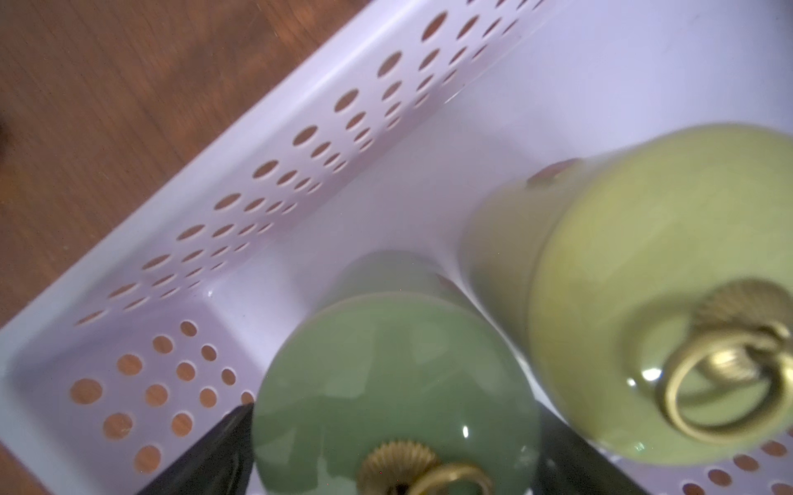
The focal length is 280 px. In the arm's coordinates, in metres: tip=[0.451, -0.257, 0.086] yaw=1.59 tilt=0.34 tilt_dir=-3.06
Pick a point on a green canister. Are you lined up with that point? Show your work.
Green canister: at (386, 368)
Going straight down, the gripper lands at: (393, 331)
Offset right in the picture ≈ 0.000 m
Offset up in the picture ≈ 0.028 m (measured in the arm's xy plane; from this camera angle, the point appears below the landing spot)
Picture right, in the arm's axes = (cos(yaw), sin(yaw)) = (cos(1.59), sin(1.59)) = (-0.019, 1.000)
Picture up, in the arm's axes = (-sin(yaw), cos(yaw)) = (-1.000, -0.019)
Move = offset right × picture right + offset up × picture up = 0.000 × (-0.019, 1.000) + 0.028 × (-1.000, -0.019) = (-0.028, -0.001) m
Target = tip + move = (0.451, -0.257) + (-0.028, -0.001) = (0.423, -0.258) m
Length of the move = √((-0.028)² + (-0.001)²) = 0.028 m
Lined up (within 0.02 m)? 0.028 ≥ 0.02, so no
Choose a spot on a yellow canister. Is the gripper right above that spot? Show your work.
Yellow canister: at (643, 257)
Going straight down, the gripper lands at: (393, 331)
Offset right in the picture ≈ 0.057 m
Offset up in the picture ≈ 0.054 m
Picture right, in the arm's axes = (cos(yaw), sin(yaw)) = (cos(1.59), sin(1.59)) = (-0.019, 1.000)
Picture up, in the arm's axes = (-sin(yaw), cos(yaw)) = (-1.000, -0.019)
Move = offset right × picture right + offset up × picture up = 0.057 × (-0.019, 1.000) + 0.054 × (-1.000, -0.019) = (-0.055, 0.056) m
Target = tip + move = (0.451, -0.257) + (-0.055, 0.056) = (0.396, -0.201) m
Length of the move = √((-0.055)² + 0.056²) = 0.078 m
Lined up (within 0.02 m)? 0.078 ≥ 0.02, so no
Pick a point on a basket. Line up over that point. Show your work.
Basket: at (257, 171)
Going straight down, the gripper lands at: (393, 331)
Offset right in the picture ≈ -0.040 m
Offset up in the picture ≈ 0.075 m
Picture right, in the arm's axes = (cos(yaw), sin(yaw)) = (cos(1.59), sin(1.59)) = (-0.019, 1.000)
Picture up, in the arm's axes = (-sin(yaw), cos(yaw)) = (-1.000, -0.019)
Move = offset right × picture right + offset up × picture up = -0.040 × (-0.019, 1.000) + 0.075 × (-1.000, -0.019) = (-0.074, -0.041) m
Target = tip + move = (0.451, -0.257) + (-0.074, -0.041) = (0.377, -0.298) m
Length of the move = √((-0.074)² + (-0.041)²) = 0.085 m
Lined up before moving (within 0.02 m)? 0.085 ≥ 0.02, so no
